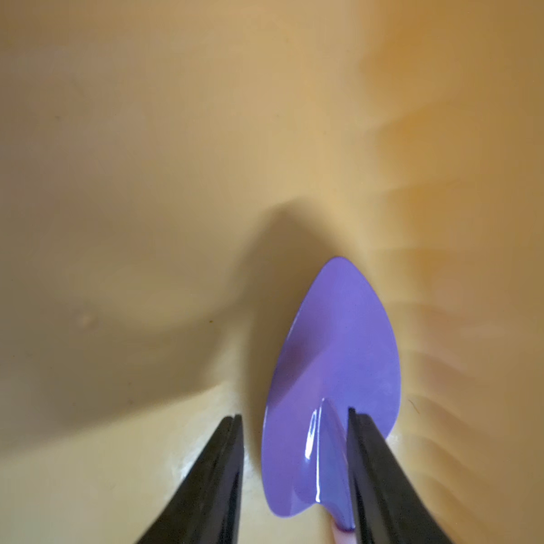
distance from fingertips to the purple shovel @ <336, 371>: 32 millimetres
